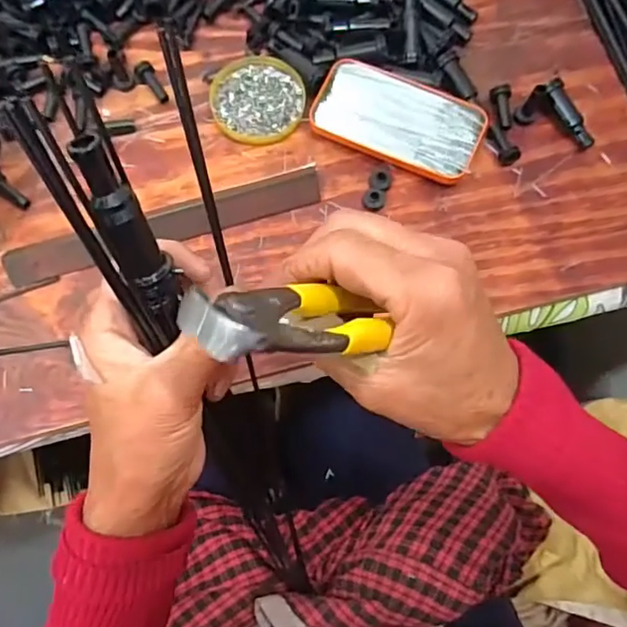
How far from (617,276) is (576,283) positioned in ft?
0.128

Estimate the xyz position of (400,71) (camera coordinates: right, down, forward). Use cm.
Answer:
(7.8, -21.6, 52.9)

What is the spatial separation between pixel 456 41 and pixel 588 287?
0.839ft

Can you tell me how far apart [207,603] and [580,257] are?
462 millimetres

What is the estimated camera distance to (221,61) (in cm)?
53.8

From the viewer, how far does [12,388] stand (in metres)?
0.439

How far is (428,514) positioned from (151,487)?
1.106ft

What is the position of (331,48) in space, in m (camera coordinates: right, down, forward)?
(0.016, -0.242, 0.540)

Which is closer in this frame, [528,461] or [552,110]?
[528,461]

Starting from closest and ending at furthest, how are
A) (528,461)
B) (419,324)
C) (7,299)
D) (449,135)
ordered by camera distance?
1. (419,324)
2. (528,461)
3. (7,299)
4. (449,135)

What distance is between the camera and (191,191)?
50.2 cm

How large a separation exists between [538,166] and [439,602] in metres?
0.392

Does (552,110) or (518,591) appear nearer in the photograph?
(552,110)

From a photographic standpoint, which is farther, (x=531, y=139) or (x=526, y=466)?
(x=531, y=139)

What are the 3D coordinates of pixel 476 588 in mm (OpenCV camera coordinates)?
(141, 238, 472)

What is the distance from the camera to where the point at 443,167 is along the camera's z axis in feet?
1.626

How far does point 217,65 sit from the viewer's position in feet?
1.752

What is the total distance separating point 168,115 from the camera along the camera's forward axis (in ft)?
1.712

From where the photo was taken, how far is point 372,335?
0.234 metres

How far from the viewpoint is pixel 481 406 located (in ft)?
0.794

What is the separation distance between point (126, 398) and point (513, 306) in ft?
1.136

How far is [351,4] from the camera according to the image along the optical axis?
542mm

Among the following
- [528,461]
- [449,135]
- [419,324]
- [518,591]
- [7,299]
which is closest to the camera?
[419,324]
